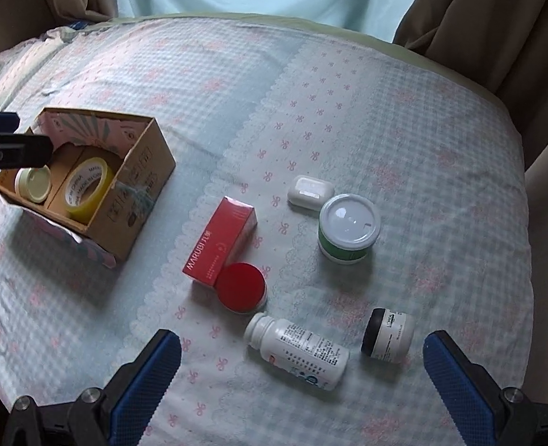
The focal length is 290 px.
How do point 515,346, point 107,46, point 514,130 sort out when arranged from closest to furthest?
point 515,346, point 514,130, point 107,46

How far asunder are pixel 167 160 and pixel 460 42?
690mm

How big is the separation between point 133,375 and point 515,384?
0.441 m

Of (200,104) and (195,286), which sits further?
(200,104)

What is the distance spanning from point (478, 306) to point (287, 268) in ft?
0.846

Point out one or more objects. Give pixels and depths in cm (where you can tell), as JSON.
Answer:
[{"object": "bottle", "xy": [300, 352], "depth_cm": 25.3}, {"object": "box", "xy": [145, 193], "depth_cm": 35.8}, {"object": "curtains", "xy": [510, 2]}]

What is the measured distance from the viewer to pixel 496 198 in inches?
14.53

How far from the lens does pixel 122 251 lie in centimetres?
33.9

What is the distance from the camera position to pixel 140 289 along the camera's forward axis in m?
0.333

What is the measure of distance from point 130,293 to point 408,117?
51.2 centimetres

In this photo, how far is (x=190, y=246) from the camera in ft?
1.176

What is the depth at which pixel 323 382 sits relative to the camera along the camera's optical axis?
24.2cm

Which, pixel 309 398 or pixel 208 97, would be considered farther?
pixel 208 97

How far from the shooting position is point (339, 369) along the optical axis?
0.790ft

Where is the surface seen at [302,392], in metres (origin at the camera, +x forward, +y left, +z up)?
(0.267, -0.027, -0.180)

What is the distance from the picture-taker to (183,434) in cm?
24.5

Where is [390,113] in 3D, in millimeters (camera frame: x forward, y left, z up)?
(444, -196, 194)

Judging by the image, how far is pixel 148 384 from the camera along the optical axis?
0.079m
